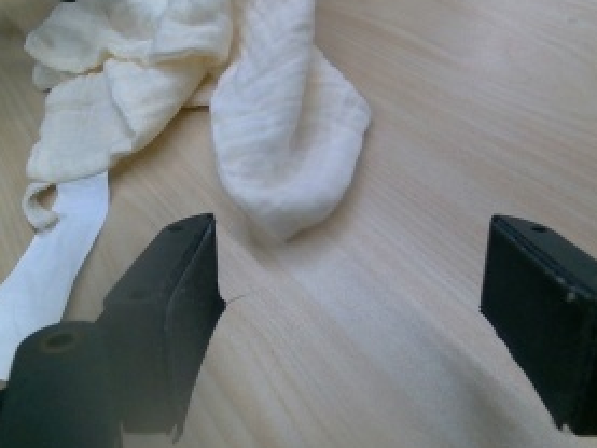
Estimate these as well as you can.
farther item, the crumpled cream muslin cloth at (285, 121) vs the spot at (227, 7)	spot at (227, 7)
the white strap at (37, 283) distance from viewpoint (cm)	18.0
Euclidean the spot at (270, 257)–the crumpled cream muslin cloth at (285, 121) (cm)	5.8
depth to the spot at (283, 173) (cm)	18.3
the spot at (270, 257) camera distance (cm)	16.5
